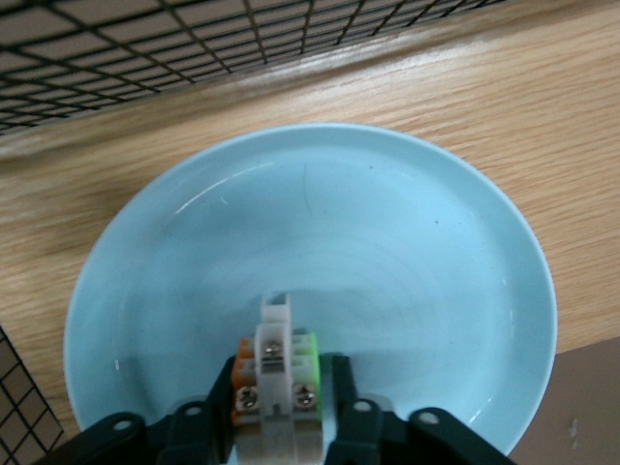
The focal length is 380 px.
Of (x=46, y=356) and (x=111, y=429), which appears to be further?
(x=46, y=356)

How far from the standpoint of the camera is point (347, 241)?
148 mm

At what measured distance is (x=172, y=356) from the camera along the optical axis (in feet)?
0.504

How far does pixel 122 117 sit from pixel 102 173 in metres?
0.022

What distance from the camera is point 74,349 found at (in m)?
0.133

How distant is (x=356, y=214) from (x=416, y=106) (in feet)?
0.149

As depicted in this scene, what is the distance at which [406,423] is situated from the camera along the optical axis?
0.113 meters

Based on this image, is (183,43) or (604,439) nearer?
(183,43)

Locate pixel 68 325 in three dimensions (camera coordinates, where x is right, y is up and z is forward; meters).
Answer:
(-0.085, -0.031, 0.129)

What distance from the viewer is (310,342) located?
0.141 m

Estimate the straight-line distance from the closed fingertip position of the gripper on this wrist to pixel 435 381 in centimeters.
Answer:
6.6

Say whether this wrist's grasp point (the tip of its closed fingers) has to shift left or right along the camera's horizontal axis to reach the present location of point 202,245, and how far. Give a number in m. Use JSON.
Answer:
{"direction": "left", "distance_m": 0.031}

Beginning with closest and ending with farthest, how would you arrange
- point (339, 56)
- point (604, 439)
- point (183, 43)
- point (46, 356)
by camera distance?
point (183, 43) → point (339, 56) → point (46, 356) → point (604, 439)

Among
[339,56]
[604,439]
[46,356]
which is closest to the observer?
[339,56]

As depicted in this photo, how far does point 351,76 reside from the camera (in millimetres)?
132

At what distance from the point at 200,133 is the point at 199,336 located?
8.0 centimetres

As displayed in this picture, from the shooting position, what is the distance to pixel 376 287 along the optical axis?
6.10 inches

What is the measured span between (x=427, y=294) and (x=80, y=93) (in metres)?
0.141

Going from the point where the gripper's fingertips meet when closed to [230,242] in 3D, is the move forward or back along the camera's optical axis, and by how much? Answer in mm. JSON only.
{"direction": "back", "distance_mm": 21}

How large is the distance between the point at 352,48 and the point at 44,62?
0.092 meters

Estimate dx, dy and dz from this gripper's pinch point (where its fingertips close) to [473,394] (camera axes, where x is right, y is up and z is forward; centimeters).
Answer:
(8.3, -0.9, 0.4)

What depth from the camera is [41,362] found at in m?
0.153

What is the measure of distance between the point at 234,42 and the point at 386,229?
0.282ft

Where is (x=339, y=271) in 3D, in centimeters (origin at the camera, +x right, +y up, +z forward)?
(1.1, -1.4, 15.1)

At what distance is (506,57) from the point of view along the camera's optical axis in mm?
135

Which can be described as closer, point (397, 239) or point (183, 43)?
point (183, 43)

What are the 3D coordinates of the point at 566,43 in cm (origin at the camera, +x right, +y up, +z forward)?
(9.2, 7.1, 13.6)
